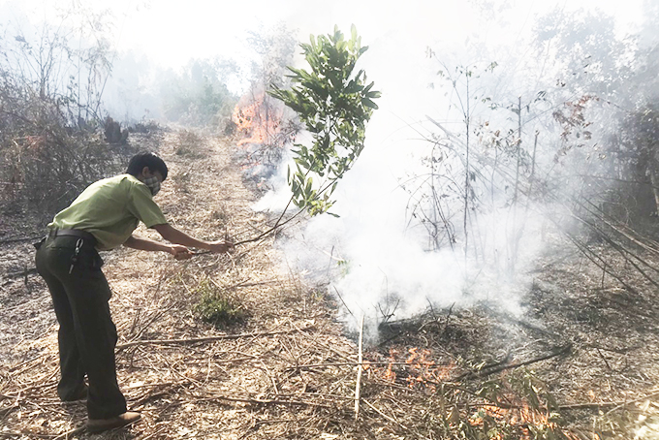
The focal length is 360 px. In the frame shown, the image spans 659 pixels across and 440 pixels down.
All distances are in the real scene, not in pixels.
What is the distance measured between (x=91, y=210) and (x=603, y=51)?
841 centimetres

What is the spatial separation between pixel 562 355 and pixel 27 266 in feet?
21.5

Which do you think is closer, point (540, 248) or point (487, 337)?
point (487, 337)

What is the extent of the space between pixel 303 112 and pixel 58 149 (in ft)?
21.2

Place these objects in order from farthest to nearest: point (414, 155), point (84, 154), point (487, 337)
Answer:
point (84, 154) → point (414, 155) → point (487, 337)

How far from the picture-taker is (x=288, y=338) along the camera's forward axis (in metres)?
3.55

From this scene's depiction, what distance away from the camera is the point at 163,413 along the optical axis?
2531 millimetres

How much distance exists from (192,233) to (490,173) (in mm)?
5187

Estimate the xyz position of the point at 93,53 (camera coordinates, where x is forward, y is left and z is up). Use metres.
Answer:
(10.16, 6.58, 4.64)

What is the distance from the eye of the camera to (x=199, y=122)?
23.3m

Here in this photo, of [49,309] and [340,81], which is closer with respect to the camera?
[340,81]

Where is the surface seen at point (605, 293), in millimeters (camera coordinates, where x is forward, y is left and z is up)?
(4148, -3141, -834)

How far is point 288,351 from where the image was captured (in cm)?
333

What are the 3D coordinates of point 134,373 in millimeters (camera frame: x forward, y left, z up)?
(2939, 1576, -1240)

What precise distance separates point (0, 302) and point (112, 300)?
1321mm

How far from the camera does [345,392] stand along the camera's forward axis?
2764mm

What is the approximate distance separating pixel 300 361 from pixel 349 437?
0.94 meters

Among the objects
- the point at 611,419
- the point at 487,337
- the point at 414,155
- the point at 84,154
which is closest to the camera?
the point at 611,419

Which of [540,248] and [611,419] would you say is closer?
[611,419]

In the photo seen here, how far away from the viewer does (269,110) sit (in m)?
12.8

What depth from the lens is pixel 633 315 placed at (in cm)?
372

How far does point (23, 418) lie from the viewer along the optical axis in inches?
97.0

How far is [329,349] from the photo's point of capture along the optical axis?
3406 mm
